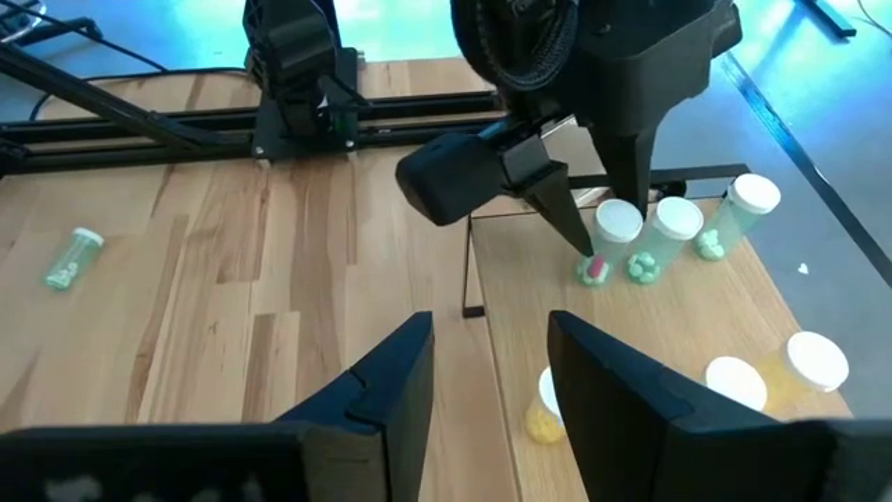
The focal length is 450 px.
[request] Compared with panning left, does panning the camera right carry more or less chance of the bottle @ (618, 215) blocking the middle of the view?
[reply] more
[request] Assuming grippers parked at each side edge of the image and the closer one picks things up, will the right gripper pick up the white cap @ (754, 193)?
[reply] yes
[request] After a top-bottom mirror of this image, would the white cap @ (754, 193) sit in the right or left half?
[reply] right
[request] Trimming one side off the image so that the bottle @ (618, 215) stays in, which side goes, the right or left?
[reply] left
